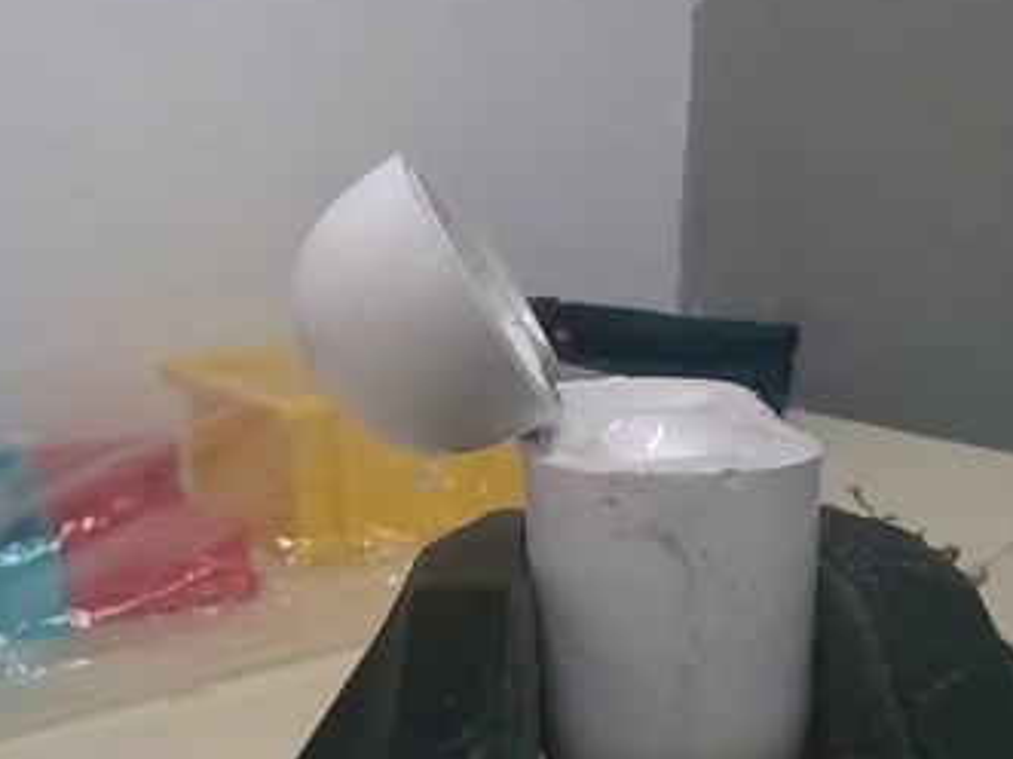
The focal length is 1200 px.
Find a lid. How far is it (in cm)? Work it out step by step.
Pixel: (414, 310)
Endpoints: (329, 207), (498, 443)
Size in pixels = sqrt((498 - 329)^2 + (443 - 207)^2) = 290 px
Physical size ≈ 2.0 cm
Distance = focal length * physical size / size in pixels = 1200 * 2.0 / 290 = 8.3 cm
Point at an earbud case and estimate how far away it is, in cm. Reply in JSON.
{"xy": [677, 598], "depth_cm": 7.5}
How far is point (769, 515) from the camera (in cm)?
7.6
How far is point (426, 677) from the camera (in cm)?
7.1
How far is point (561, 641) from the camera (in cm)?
8.0
